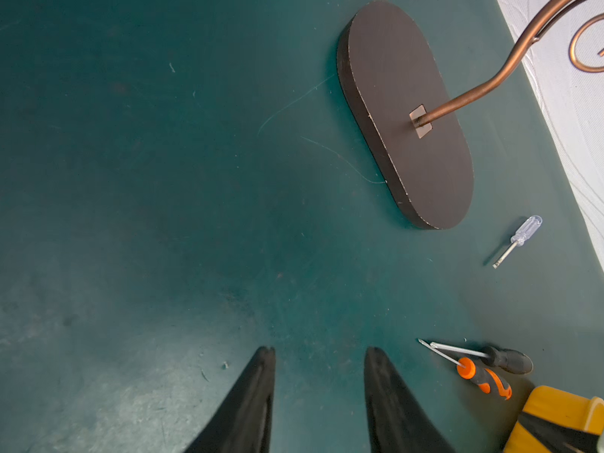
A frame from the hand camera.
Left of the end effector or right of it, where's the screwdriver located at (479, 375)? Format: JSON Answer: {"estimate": "right"}
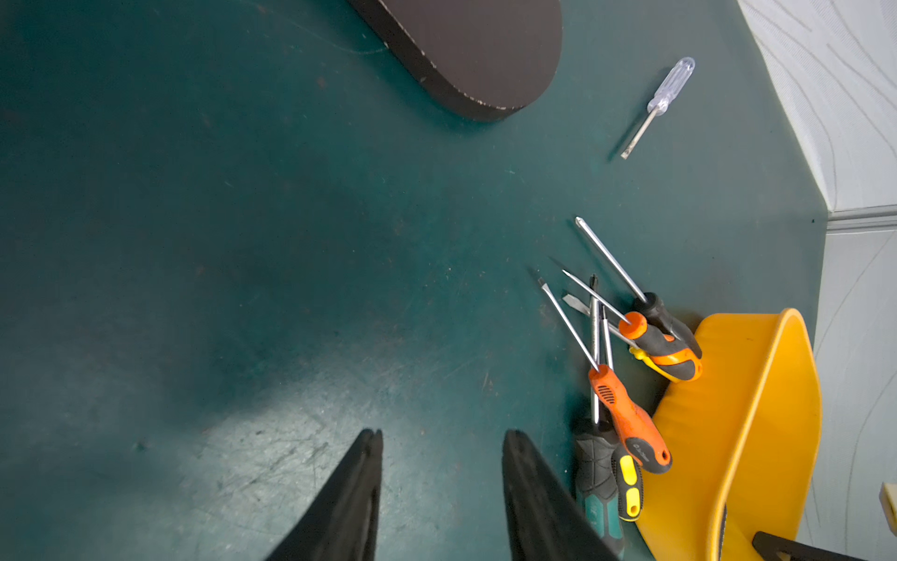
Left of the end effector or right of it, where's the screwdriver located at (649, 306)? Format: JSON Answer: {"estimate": "right"}
